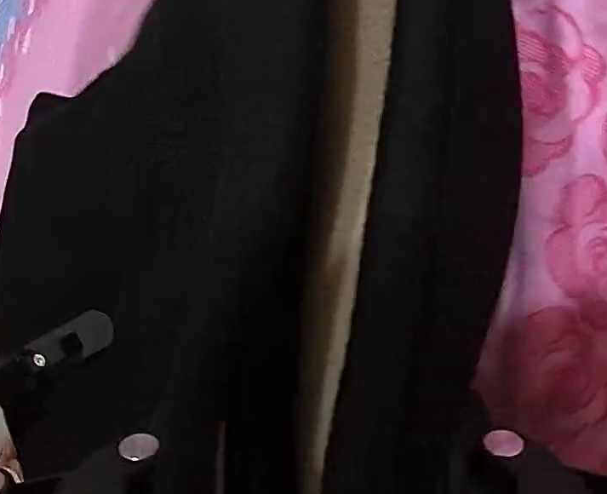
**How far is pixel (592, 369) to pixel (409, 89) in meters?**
0.071 m.

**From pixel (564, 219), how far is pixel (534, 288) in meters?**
0.017 m.

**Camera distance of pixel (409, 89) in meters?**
0.090 m.

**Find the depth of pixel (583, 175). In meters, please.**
0.101 m.

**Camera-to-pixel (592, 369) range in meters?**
0.101 m.

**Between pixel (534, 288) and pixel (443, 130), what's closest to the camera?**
Pixel (443, 130).

